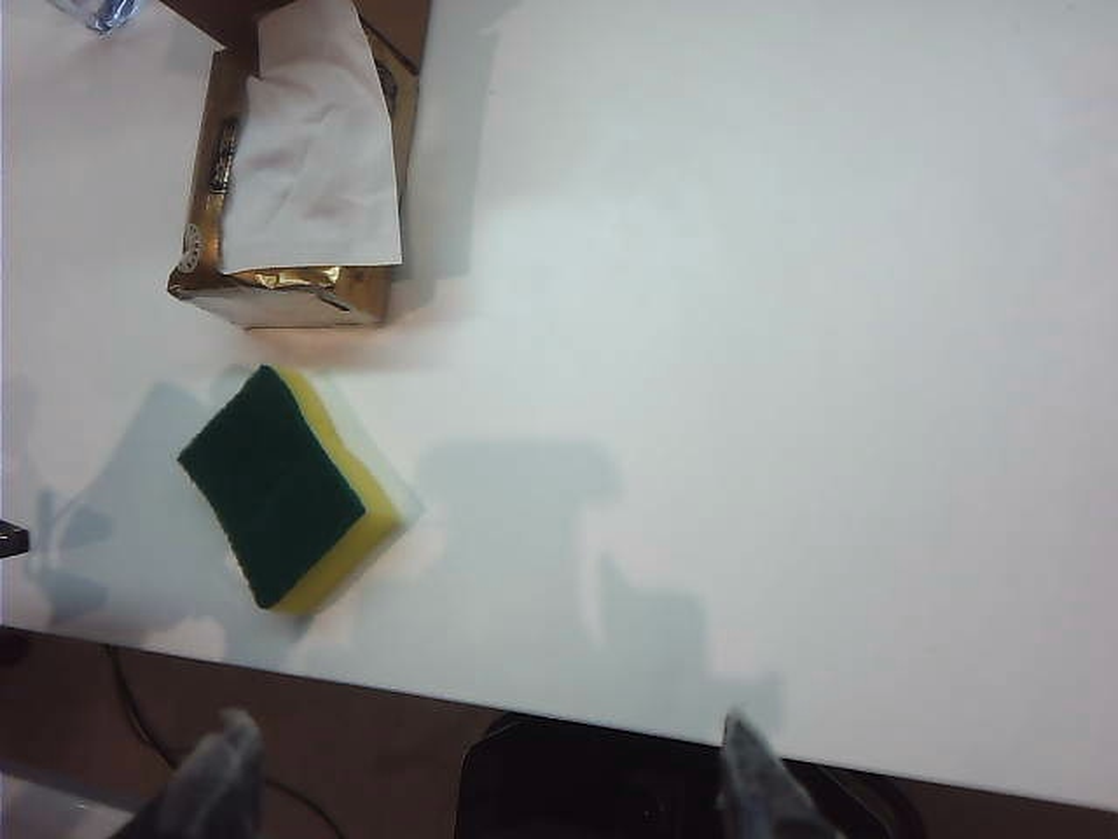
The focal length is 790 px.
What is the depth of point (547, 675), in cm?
33.7
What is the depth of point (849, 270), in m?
0.32
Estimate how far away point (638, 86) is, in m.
0.37
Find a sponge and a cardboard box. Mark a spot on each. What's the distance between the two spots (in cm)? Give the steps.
Sponge: at (301, 507), depth ~ 37.2 cm
Cardboard box: at (285, 296), depth ~ 38.1 cm
Difference across the image ~ 10.1 cm
Depth difference = 38.1 - 37.2 = 0.9 cm
Distance = sqrt(difference across the image**2 + depth difference**2) = sqrt(10.1**2 + 0.9**2) = 10.1 cm
